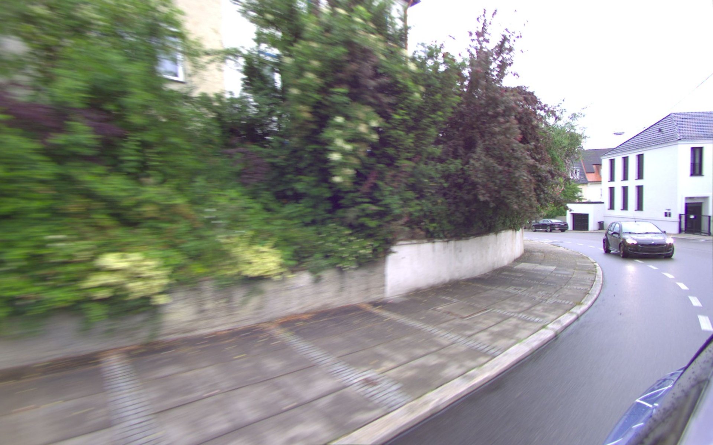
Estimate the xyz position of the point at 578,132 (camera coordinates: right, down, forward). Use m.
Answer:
(6.31, -2.28, 10.25)

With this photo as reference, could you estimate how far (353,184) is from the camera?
5.88 m

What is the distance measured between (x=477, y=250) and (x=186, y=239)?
681 centimetres

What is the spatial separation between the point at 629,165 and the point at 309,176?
42420mm

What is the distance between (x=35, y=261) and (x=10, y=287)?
0.82 feet

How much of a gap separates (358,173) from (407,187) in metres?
1.54

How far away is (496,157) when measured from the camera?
7.36m

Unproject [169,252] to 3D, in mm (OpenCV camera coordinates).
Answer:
(-1967, 356, 3976)

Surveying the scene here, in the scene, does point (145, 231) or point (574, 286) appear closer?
point (145, 231)

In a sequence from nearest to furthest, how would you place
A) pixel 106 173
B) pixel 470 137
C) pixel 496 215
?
pixel 106 173, pixel 470 137, pixel 496 215

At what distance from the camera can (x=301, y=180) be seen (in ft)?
22.5

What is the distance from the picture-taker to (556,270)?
33.4 ft

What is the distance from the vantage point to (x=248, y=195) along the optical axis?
583 centimetres

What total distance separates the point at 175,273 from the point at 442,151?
5.92 meters

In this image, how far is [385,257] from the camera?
19.5 ft

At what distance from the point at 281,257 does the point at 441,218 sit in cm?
389

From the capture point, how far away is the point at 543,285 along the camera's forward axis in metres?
7.92

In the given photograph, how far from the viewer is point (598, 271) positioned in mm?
10497

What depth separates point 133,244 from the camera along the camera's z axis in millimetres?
3723

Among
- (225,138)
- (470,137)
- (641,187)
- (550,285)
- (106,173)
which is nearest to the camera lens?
(106,173)

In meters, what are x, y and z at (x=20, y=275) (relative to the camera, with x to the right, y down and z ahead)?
(-2.82, 0.47, 3.15)

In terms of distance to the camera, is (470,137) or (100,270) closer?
(100,270)

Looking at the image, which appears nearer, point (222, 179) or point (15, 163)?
point (15, 163)
